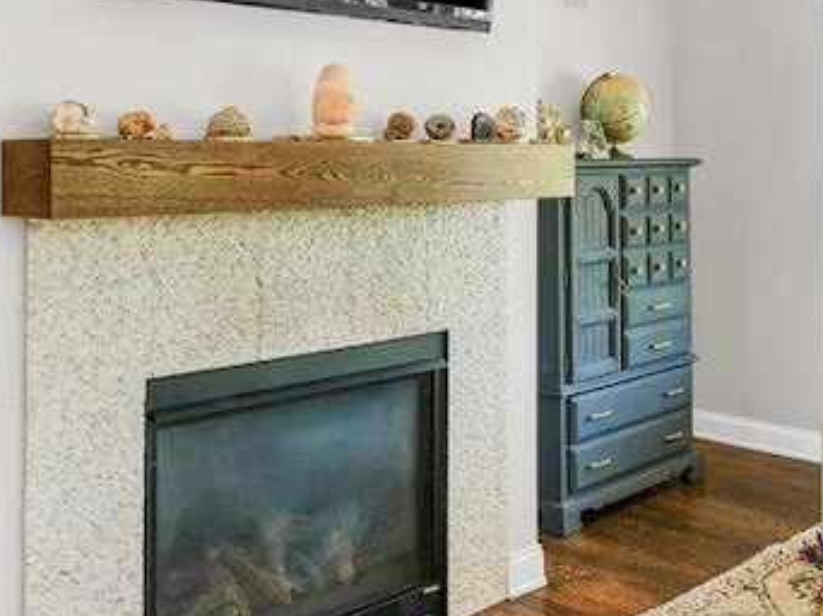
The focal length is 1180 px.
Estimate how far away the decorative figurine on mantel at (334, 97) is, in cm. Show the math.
Edge pixels: (334, 64), (334, 138)
Actual size ≈ 18.6 cm
Size in the image = 138 - 64 = 74 px
Depth = focal length × actual size / size in the image = 1180 × 18.6 / 74 = 296.6 cm
